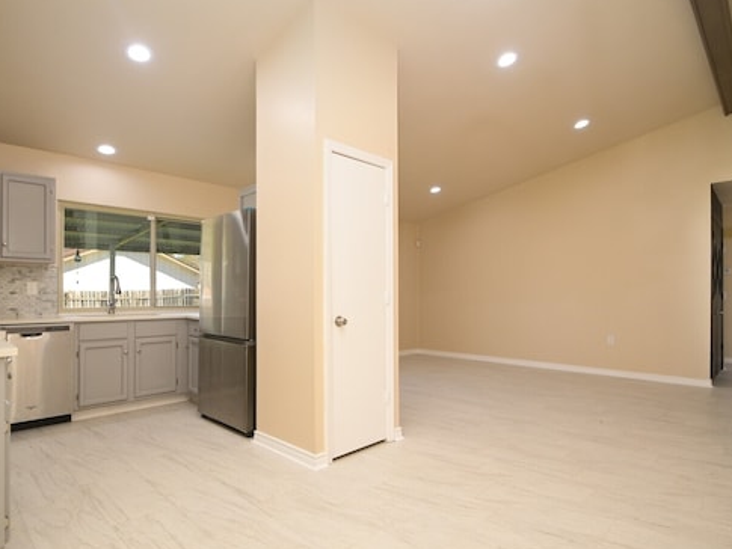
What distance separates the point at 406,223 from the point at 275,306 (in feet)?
18.1

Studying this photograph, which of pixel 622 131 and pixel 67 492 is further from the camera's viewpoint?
pixel 622 131

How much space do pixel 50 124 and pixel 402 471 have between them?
161 inches

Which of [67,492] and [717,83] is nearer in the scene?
[67,492]

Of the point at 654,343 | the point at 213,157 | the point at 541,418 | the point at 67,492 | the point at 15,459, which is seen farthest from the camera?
the point at 654,343

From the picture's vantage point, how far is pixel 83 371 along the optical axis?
3608 millimetres

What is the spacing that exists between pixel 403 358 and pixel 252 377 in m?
4.61

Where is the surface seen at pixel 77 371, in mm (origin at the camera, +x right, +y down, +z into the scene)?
(-2614, 885, 3573)

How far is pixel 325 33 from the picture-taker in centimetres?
276

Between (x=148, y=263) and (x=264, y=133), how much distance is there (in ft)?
8.75

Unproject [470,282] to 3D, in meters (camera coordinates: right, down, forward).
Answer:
(1.80, 0.16, 7.34)

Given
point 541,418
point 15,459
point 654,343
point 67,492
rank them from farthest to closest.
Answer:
1. point 654,343
2. point 541,418
3. point 15,459
4. point 67,492

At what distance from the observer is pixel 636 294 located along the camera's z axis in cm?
559

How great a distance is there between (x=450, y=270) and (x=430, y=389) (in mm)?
3168

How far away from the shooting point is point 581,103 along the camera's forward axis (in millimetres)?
4586

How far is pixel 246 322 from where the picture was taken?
3181 mm

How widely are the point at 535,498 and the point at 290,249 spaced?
6.86ft

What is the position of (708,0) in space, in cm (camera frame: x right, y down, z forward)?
(240, -192, 311)

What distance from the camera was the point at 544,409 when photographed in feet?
13.4

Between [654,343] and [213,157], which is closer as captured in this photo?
[213,157]

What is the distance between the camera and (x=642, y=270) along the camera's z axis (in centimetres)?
556

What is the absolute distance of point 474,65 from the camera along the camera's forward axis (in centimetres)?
369

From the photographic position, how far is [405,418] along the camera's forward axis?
3.73 meters
